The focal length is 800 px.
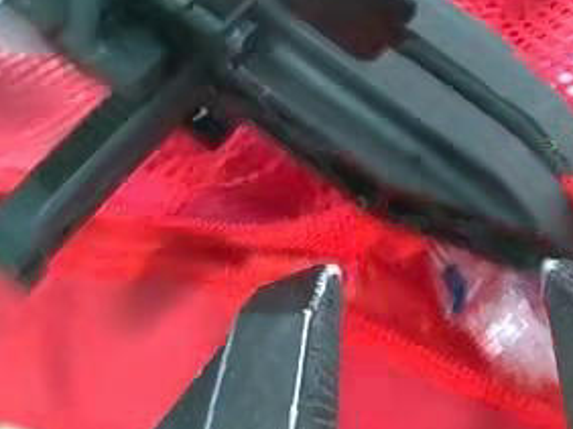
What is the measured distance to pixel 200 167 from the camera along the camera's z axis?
0.625 feet

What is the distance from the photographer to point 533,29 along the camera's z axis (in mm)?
188

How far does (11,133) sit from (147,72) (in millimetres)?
105

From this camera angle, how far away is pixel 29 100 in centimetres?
22.0

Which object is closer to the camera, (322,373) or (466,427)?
(322,373)

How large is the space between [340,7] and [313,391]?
0.080 metres

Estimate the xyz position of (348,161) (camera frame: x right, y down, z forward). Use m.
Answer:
(0.010, -0.008, 0.129)

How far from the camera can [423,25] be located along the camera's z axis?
0.128m

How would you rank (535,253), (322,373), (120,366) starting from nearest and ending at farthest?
1. (322,373)
2. (535,253)
3. (120,366)

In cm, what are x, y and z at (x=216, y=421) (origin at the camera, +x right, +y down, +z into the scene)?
(-0.6, 1.7, 6.7)

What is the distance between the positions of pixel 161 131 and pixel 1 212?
0.028m

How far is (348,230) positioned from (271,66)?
50 millimetres

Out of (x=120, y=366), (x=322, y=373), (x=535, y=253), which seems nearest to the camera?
(x=322, y=373)

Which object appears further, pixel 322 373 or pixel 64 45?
pixel 64 45

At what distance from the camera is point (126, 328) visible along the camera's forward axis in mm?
180

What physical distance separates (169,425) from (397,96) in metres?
0.069

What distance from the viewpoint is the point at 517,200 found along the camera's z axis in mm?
120

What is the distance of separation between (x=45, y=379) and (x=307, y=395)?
0.401ft

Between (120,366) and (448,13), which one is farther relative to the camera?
(120,366)

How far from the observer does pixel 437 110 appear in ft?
0.398

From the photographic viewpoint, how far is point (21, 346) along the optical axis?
0.602 feet

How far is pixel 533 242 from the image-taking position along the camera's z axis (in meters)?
0.124

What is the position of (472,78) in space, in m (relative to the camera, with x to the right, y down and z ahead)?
(0.030, -0.022, 0.127)
